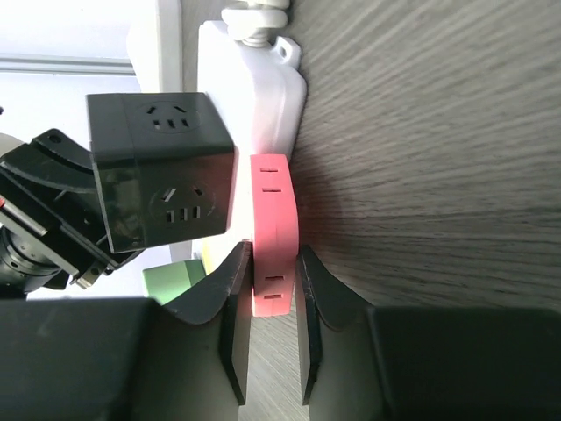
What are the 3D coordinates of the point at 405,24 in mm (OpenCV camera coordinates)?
(36, -54, 99)

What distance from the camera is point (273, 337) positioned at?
0.234 m

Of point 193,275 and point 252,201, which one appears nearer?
point 252,201

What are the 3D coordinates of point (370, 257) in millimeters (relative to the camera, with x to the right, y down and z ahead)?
(33, 18, 127)

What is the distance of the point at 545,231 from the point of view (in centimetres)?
7.2

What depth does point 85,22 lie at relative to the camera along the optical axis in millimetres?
607

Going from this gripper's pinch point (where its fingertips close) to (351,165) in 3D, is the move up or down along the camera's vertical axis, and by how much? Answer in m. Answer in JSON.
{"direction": "up", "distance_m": 0.035}

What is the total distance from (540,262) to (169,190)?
135mm

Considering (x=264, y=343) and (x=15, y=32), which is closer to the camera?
(x=264, y=343)

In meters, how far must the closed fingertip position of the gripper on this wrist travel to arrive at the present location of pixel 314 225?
0.025

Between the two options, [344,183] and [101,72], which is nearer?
[344,183]

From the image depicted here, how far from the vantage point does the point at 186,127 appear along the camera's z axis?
15.7 cm

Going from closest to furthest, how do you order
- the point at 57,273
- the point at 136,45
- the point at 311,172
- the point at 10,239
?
the point at 311,172, the point at 10,239, the point at 57,273, the point at 136,45

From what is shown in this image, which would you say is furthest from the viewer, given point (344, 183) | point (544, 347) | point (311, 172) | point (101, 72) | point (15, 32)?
point (101, 72)

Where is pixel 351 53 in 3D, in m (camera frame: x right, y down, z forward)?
(0.025, -0.056, 0.122)

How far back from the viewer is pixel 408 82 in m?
0.101

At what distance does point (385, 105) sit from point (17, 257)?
0.919ft

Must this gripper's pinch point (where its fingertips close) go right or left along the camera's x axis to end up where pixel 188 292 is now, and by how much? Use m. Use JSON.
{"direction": "left", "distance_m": 0.022}

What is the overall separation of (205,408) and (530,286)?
0.075 meters

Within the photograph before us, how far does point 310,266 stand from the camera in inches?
4.43

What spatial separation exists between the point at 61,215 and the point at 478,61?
246 millimetres

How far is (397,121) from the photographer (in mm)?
106

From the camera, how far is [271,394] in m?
0.255

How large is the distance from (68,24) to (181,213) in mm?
646

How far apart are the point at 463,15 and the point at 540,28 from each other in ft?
0.064

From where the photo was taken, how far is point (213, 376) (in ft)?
0.234

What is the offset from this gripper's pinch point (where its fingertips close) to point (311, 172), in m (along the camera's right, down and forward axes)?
(0.016, -0.035, 0.009)
